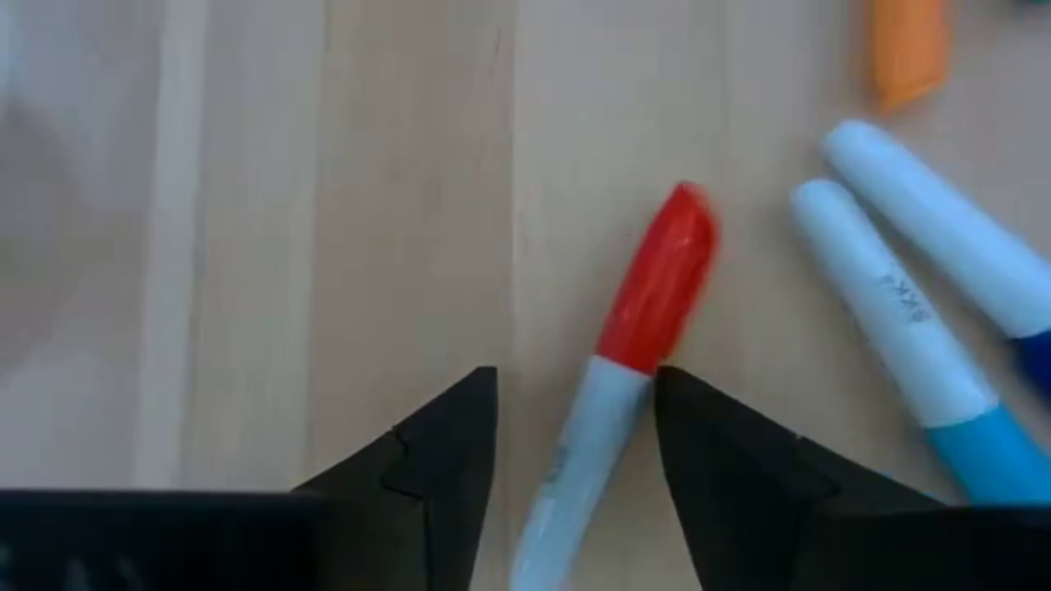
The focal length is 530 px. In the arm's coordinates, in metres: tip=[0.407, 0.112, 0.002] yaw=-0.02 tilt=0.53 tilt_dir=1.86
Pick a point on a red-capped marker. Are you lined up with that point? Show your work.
Red-capped marker: at (633, 355)
Going straight down, the gripper lands at: (579, 393)
Offset right in the image ≈ 0.011 m
Offset up in the image ≈ 0.007 m
Image right, in the arm's axes = (cos(yaw), sin(yaw)) = (cos(-0.02), sin(-0.02)) = (1.000, -0.020)
Image up, in the arm's axes = (-sin(yaw), cos(yaw)) = (0.020, 1.000)
Move = offset right * image right + offset up * image up = 0.011 * (1.000, -0.020) + 0.007 * (0.020, 1.000) = (0.011, 0.007) m
Target = tip + move = (0.407, 0.112) + (0.011, 0.007) = (0.418, 0.119) m
Distance to move = sqrt(0.011^2 + 0.007^2) = 0.013 m
Lined up (within 0.02 m)? 0.013 < 0.02, so yes
